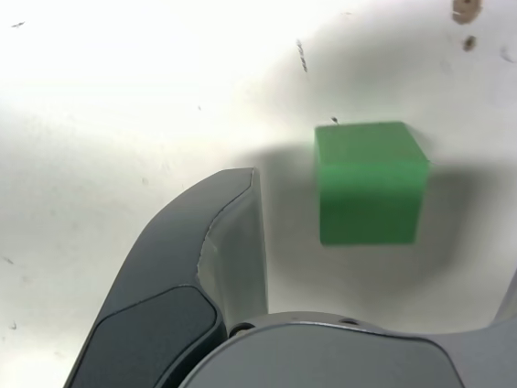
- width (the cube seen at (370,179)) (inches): 1.6
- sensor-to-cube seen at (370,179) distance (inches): 5.3
